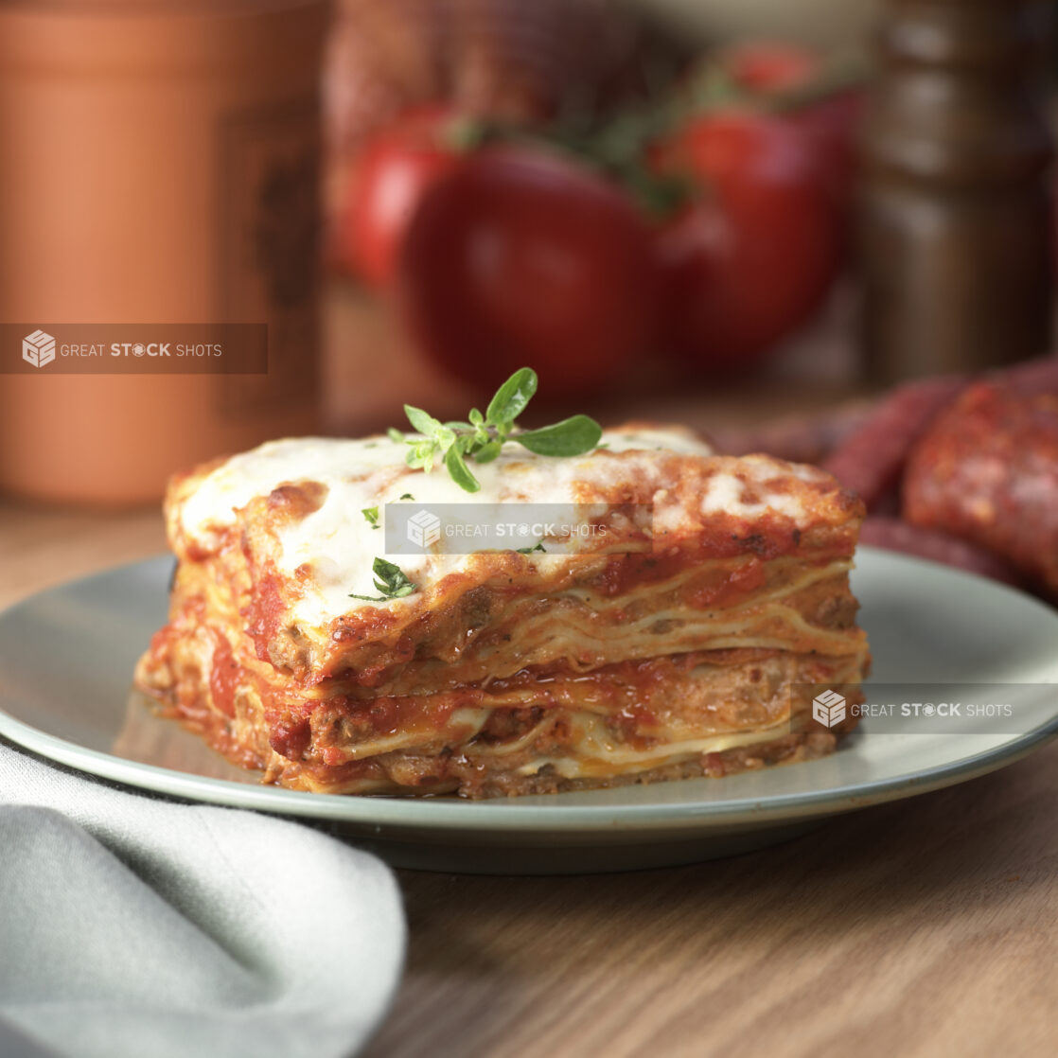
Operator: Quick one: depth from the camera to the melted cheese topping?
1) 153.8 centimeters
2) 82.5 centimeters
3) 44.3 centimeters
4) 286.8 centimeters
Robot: 3
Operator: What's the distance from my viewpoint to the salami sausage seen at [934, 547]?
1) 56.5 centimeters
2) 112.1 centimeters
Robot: 1
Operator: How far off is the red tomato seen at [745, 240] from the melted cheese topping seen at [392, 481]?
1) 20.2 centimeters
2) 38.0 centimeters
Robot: 2
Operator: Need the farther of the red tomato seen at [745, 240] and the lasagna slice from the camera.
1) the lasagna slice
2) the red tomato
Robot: 2
